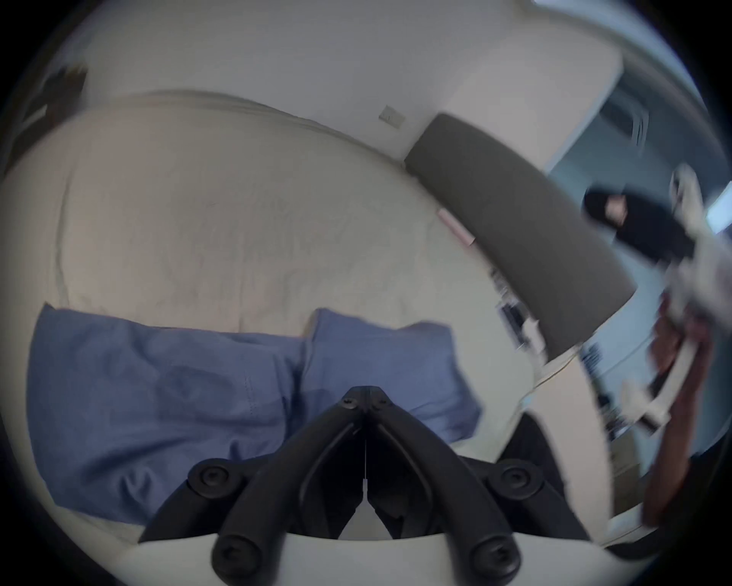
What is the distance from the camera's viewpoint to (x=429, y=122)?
3.792 ft

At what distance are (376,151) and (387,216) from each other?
0.993m

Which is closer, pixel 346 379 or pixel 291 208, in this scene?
pixel 346 379

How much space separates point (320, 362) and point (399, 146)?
5.127ft

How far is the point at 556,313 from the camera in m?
0.656

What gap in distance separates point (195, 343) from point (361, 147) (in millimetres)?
1261

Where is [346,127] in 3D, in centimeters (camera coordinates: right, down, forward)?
(-11.8, -100.5, 105.7)

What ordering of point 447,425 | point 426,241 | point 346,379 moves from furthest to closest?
point 426,241 > point 447,425 > point 346,379

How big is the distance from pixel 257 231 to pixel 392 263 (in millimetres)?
233

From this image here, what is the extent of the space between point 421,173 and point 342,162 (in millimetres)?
798

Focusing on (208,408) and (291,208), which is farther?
(291,208)

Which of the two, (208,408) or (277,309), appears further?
(277,309)

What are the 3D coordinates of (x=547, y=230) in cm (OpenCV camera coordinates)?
(77.1, -27.1, 68.3)

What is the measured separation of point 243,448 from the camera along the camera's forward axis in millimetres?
109

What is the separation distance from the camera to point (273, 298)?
0.205 m

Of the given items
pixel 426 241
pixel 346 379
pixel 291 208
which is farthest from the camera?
pixel 426 241

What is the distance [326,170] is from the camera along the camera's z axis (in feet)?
1.641

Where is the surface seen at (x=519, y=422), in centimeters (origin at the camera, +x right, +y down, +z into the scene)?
(32.2, 27.0, 32.7)

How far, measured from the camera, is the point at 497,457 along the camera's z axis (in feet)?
0.786

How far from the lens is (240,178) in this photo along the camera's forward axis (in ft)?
0.953

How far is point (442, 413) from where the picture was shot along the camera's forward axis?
217 mm

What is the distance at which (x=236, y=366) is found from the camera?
0.452 ft

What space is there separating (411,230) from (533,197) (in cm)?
70.2
